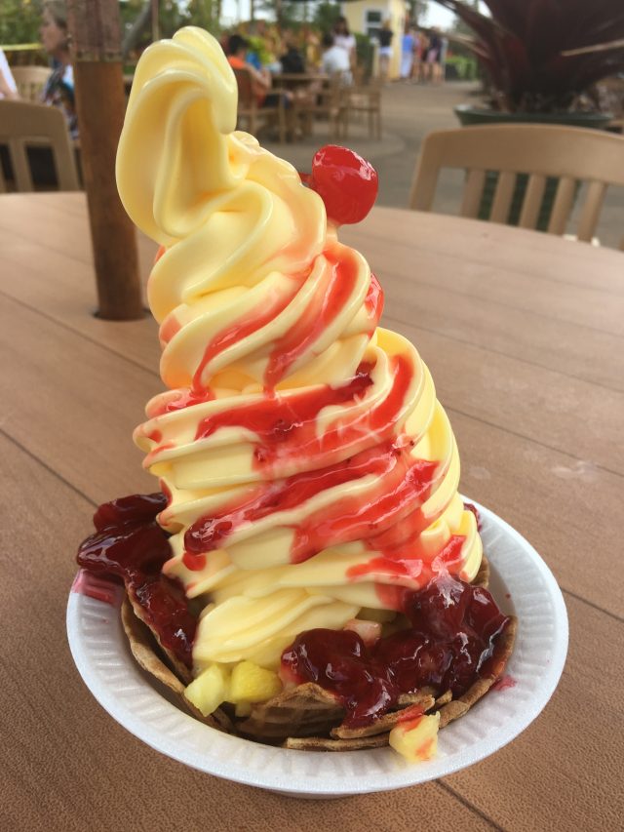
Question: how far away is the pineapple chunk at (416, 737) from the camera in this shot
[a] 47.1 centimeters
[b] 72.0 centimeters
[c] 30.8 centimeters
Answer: [c] 30.8 centimeters

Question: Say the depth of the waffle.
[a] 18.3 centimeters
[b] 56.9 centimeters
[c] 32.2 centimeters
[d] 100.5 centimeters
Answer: [c] 32.2 centimeters

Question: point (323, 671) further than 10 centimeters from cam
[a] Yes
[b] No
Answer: [a] Yes

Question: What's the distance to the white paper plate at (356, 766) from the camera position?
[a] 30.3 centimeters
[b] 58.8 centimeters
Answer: [a] 30.3 centimeters

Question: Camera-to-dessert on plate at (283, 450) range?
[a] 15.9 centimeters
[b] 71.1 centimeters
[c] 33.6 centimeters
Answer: [c] 33.6 centimeters

